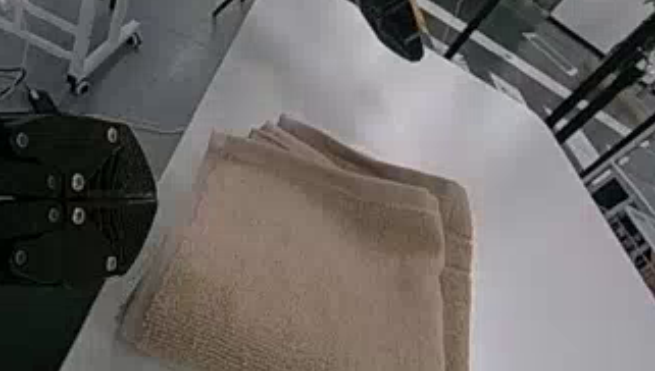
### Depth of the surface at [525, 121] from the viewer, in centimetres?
82.7

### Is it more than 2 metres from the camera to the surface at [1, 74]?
No.

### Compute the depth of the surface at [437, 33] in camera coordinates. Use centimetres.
457.1

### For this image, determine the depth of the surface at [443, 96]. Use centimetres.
68.7

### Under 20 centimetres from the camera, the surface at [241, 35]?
No.

